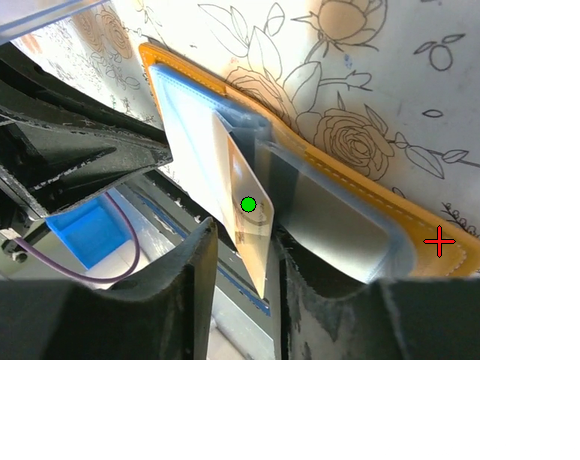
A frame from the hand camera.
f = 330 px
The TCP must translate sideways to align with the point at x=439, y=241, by 6 cm right.
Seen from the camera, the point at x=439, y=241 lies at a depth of 9 cm.
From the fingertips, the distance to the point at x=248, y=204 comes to 1 cm.
